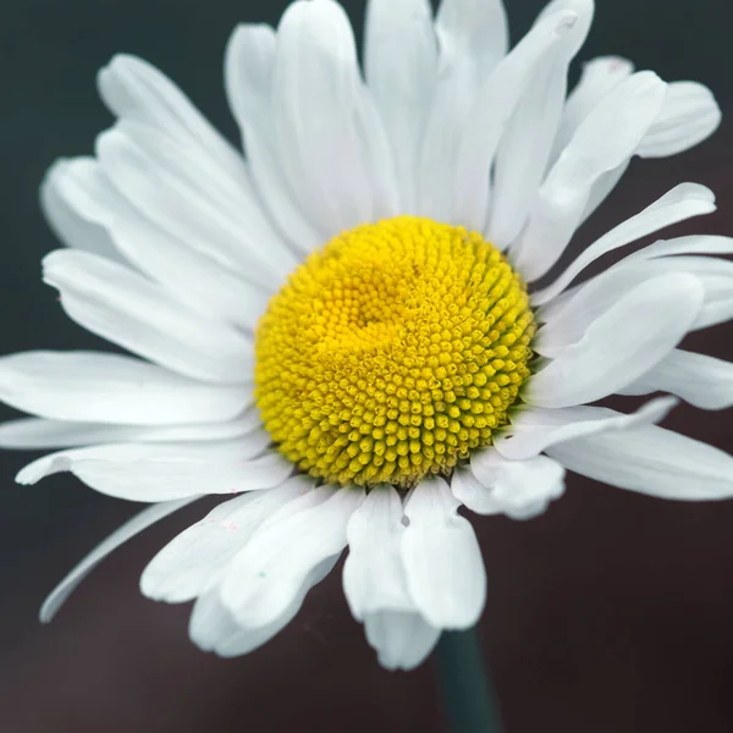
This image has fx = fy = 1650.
> How wide does the hand have to open to take the yellow disc floret spiral? Report lengths in centimeters.
Around 2.0 cm across.
> What's the real length of the white petal @ [167, 468], longest dimension? Report lengths in centimeters.
I'd say 1.9 cm.
> Range to the white petal @ [167, 468]? Report lengths in centimeters.
About 11.3 cm from the camera.
> How far is the yellow disc floret spiral from me, looking through this camera? Report lengths in centimeters.
Around 11.2 cm.
